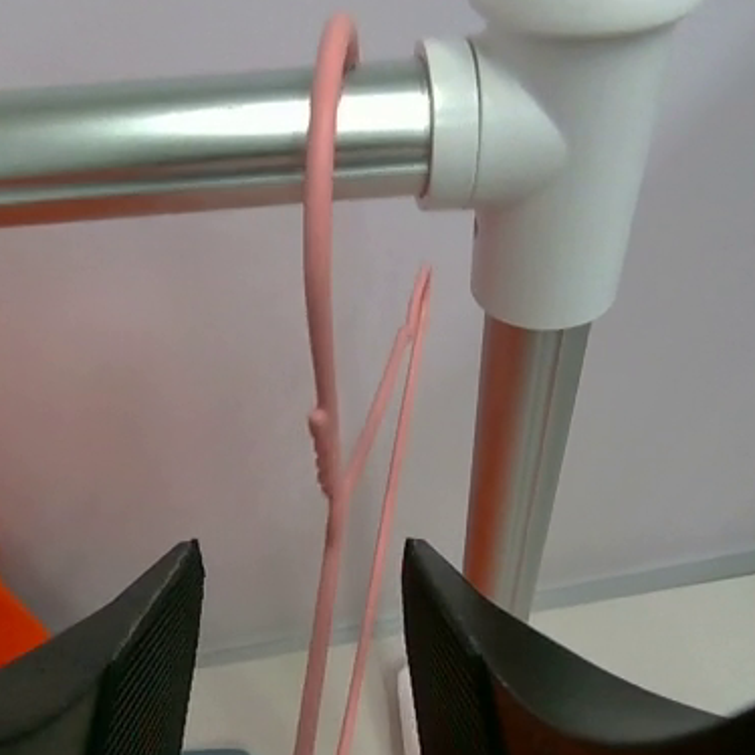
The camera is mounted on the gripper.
Which side would I find the silver metal rail at (39,158) on relative to my fingers, left or right?

left

Is the gripper going to be short of the silver metal rail at (39,158) even after moving 10 millimetres in the direction it points? Reply YES or NO.

YES

